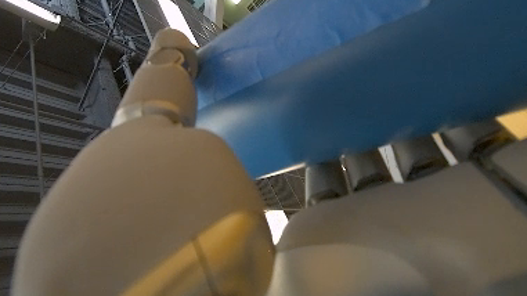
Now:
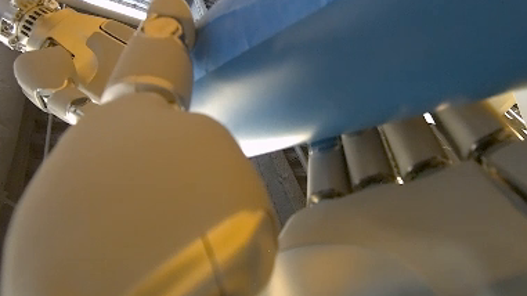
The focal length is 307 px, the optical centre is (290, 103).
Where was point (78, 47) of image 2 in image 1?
out of view
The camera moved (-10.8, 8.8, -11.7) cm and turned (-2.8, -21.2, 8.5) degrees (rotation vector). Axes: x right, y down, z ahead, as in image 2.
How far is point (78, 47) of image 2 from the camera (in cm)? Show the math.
Match in image 1: out of view, so can't triangulate
Depth by eye: about 28.8 cm
